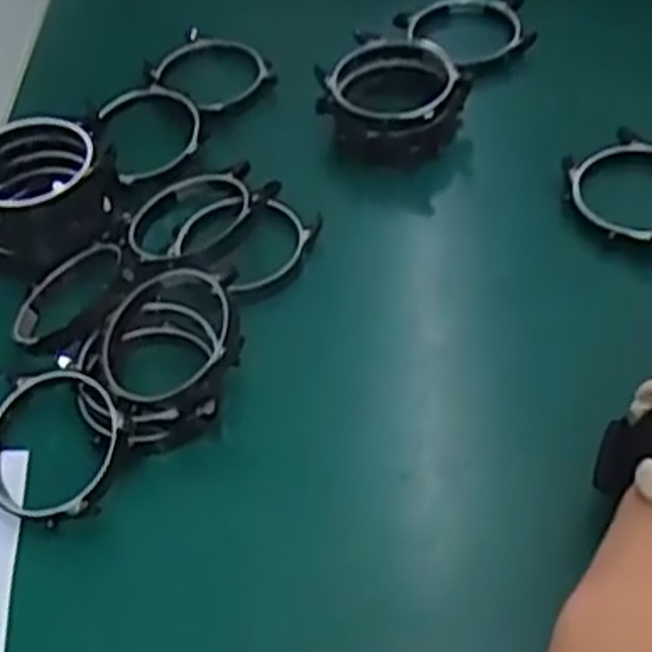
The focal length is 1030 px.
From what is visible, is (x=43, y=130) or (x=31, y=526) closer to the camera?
(x=31, y=526)

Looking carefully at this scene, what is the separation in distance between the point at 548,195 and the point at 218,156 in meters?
0.125

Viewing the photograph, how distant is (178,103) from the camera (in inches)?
15.81

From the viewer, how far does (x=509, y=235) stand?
1.275 feet

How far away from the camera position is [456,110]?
39.2 cm

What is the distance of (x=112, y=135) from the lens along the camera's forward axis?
420 millimetres

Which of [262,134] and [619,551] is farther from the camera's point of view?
[262,134]

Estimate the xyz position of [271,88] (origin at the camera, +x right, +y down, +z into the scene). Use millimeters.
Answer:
(-22, -94, 414)

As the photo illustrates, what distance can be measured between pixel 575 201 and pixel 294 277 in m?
0.100

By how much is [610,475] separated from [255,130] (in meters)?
0.212

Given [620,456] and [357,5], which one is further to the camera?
[357,5]

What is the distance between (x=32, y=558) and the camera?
287 mm

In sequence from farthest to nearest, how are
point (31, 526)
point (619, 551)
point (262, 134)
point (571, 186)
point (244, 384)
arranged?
1. point (262, 134)
2. point (571, 186)
3. point (244, 384)
4. point (31, 526)
5. point (619, 551)

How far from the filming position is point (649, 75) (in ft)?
2.666

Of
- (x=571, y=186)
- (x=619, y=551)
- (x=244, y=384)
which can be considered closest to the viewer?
(x=619, y=551)

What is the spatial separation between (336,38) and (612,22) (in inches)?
7.92

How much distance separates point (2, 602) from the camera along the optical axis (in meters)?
0.280

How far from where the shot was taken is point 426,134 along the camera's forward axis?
0.372 metres

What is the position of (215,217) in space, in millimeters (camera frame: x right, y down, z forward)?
(-39, -38, 365)

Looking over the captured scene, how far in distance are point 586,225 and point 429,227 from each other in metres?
0.063

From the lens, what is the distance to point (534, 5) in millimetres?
669

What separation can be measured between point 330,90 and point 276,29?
360mm

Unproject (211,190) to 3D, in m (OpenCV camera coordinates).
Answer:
(-0.041, -0.049, 0.374)
